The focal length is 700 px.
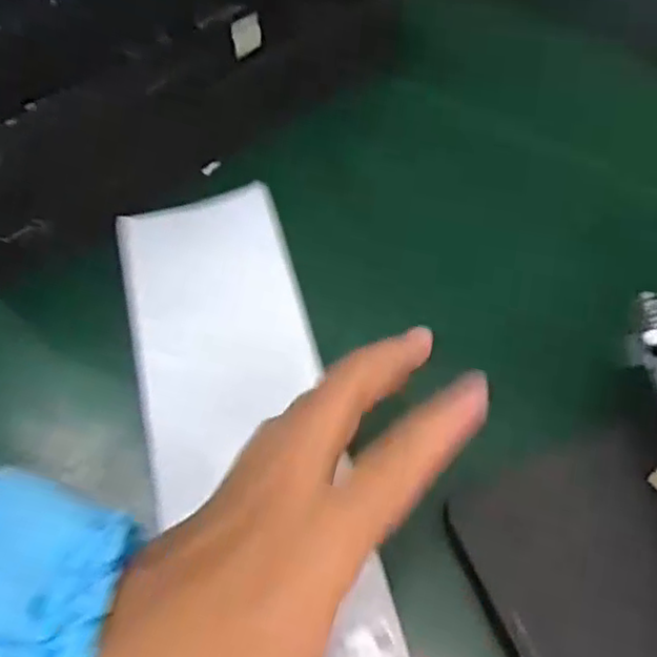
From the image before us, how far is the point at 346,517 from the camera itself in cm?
19.7

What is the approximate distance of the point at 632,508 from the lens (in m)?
0.247

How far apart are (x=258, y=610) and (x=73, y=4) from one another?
0.673 feet

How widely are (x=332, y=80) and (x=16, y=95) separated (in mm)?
155

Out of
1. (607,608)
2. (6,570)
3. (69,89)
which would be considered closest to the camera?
(6,570)

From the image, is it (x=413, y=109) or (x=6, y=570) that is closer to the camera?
(x=6, y=570)

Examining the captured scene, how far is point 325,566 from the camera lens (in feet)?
0.629

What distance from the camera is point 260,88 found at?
0.320 m

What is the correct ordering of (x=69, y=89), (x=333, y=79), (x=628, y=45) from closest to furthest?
(x=69, y=89) → (x=333, y=79) → (x=628, y=45)

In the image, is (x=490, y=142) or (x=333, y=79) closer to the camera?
(x=333, y=79)

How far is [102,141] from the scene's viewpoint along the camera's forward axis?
0.943 feet

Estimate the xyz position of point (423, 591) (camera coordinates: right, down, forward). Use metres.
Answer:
(0.030, 0.081, 0.242)

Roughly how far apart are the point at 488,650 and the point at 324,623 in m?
0.075

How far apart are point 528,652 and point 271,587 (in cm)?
8.7

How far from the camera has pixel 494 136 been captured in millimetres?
383

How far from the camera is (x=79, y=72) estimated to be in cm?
25.8

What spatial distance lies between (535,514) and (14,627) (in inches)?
6.28

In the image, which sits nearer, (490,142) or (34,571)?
(34,571)

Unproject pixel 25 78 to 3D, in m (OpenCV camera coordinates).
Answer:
(-0.108, -0.089, 0.240)

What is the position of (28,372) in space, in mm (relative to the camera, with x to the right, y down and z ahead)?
(-158, 21, 384)

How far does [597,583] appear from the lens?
234 millimetres

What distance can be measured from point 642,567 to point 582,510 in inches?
0.93

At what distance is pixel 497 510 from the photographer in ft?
0.822
